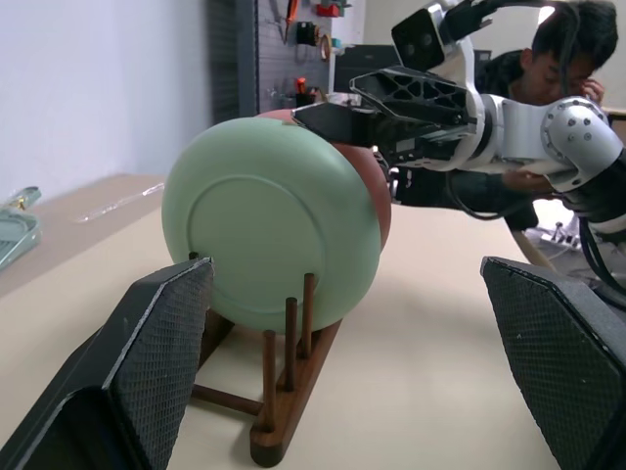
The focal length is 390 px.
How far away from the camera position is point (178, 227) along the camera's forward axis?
30.7 centimetres

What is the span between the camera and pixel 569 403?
0.221 feet

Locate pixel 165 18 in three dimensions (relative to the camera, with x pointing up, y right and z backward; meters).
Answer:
(0.527, -0.348, -0.900)

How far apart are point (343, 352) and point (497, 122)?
0.23m

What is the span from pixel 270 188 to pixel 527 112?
0.702 feet

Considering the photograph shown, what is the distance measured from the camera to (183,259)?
0.32 metres

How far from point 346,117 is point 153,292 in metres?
0.24

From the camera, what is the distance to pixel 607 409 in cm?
6.1

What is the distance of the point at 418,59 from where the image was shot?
11.51 inches

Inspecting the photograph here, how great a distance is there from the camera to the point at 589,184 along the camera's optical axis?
30.8cm

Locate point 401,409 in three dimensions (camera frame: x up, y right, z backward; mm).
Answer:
(-128, 67, -291)

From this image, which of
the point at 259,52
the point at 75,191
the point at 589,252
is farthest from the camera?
the point at 259,52

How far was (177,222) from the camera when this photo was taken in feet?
1.00

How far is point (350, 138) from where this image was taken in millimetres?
286

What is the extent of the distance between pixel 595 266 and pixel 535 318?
0.35 m

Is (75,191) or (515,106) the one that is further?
(75,191)

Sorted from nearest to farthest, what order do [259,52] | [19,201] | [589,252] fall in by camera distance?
[589,252] < [19,201] < [259,52]

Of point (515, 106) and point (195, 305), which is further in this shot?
point (515, 106)

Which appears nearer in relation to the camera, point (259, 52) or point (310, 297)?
point (310, 297)

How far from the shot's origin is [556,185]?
0.33 meters

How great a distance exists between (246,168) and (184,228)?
0.252 ft

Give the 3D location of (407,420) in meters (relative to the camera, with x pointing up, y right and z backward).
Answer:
(-0.133, 0.070, -0.283)

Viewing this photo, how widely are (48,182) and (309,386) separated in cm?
63.0
